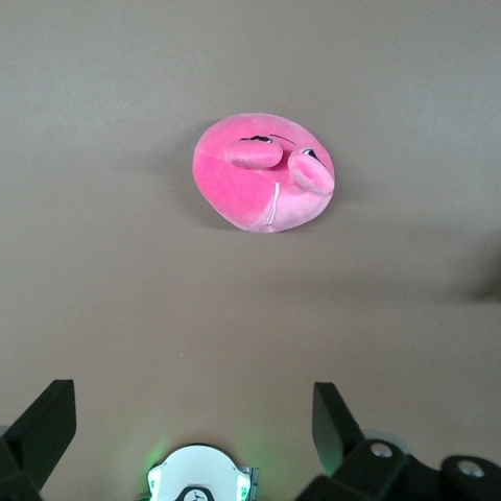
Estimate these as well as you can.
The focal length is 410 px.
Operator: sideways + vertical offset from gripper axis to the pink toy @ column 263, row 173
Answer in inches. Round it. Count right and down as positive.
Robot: (2, -5)
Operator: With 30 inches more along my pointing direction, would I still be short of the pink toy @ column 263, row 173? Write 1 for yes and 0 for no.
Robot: 0
